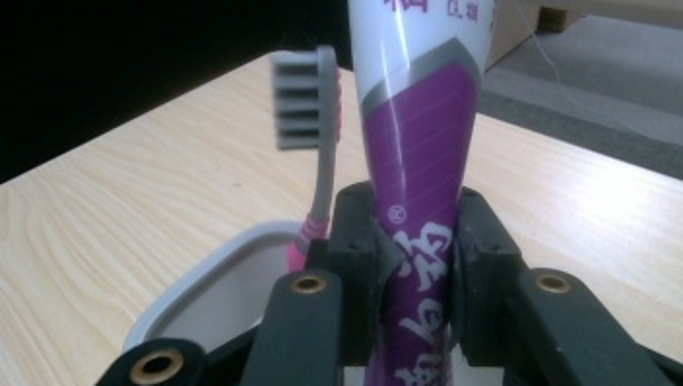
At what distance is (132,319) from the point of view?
0.908 ft

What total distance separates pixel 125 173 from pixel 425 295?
15.05 inches

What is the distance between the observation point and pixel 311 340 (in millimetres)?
58

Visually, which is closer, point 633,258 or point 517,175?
point 633,258

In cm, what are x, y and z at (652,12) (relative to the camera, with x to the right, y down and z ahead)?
(90.7, -52.6, 116.2)

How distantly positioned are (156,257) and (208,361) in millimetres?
277

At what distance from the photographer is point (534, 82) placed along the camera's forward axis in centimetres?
159.9

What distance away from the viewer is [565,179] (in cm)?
31.8

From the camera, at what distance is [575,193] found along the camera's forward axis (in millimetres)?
306

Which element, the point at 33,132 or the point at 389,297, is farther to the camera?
the point at 33,132

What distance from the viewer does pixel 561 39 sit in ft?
5.995

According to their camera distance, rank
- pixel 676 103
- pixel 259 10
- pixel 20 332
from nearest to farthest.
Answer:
pixel 20 332 < pixel 259 10 < pixel 676 103

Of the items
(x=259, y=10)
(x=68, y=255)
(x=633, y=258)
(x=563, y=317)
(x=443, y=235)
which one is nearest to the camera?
(x=563, y=317)

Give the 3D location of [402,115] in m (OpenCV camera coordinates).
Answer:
(0.012, -0.015, 0.081)

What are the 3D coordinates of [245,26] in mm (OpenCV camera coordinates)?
(-218, -383, 974)

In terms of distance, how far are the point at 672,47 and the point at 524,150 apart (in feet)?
6.276

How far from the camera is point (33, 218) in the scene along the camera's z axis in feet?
1.194

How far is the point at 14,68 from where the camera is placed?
0.680 meters

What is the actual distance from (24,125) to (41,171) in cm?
39.7

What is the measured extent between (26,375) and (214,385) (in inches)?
10.51

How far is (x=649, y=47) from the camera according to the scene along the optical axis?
170.4 centimetres

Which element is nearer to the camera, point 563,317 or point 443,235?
point 563,317

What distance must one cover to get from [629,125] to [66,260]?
157.5 cm
